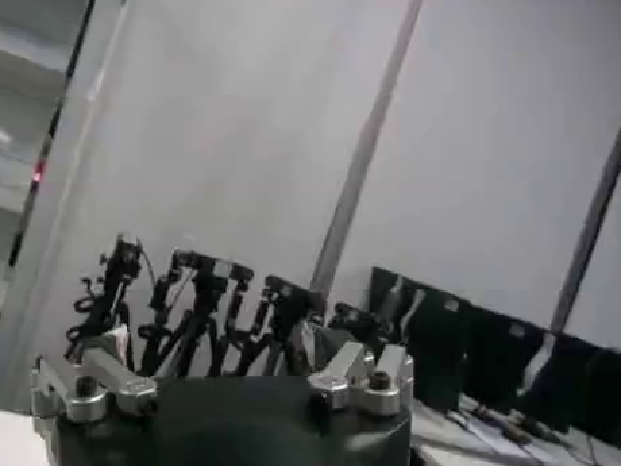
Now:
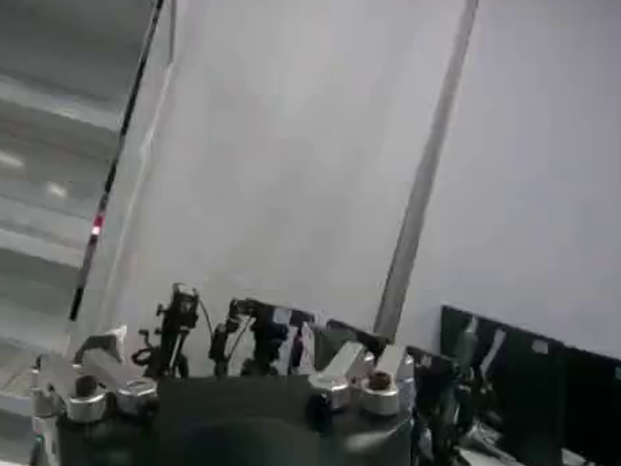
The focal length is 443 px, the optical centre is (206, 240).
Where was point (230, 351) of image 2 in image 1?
[171, 302]
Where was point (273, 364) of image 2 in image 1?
[212, 314]
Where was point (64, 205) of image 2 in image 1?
[3, 149]
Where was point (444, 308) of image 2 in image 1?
[375, 269]
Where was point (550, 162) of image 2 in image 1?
[480, 137]
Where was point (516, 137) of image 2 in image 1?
[453, 110]
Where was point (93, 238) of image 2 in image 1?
[35, 184]
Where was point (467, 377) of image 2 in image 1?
[386, 330]
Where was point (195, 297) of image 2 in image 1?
[138, 248]
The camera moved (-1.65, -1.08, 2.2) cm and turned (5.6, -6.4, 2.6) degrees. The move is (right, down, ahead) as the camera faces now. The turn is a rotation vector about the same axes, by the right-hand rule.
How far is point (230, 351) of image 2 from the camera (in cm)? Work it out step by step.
Match in image 1: (171, 302)
Lens distortion: small
Corrected for the turn = (171, 302) rotated by (-5.6, 6.4, -2.6) degrees = (224, 347)
Disparity in x = 224 − 230 = -6 px, too small to triangulate
Depth by eye ≈ 125.8 cm
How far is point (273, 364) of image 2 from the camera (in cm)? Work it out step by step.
Match in image 1: (212, 314)
Lens distortion: small
Corrected for the turn = (212, 314) rotated by (-5.6, 6.4, -2.6) degrees = (267, 359)
Disparity in x = 267 − 273 = -6 px, too small to triangulate
Depth by eye ≈ 128.5 cm
